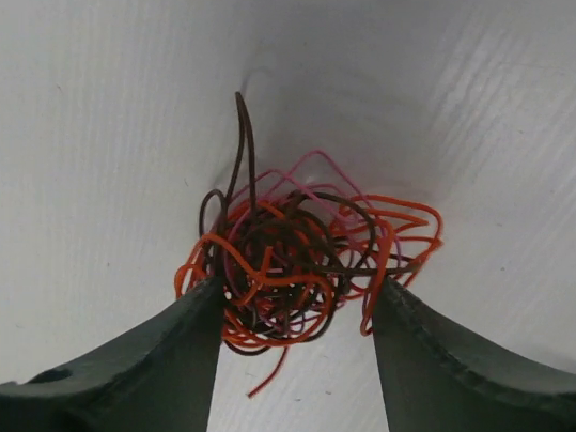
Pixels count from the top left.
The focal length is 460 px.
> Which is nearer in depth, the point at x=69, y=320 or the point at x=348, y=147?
The point at x=348, y=147
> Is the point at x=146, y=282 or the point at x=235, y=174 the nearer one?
The point at x=235, y=174
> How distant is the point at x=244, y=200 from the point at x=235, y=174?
0.010m
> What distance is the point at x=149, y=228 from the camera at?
0.185m
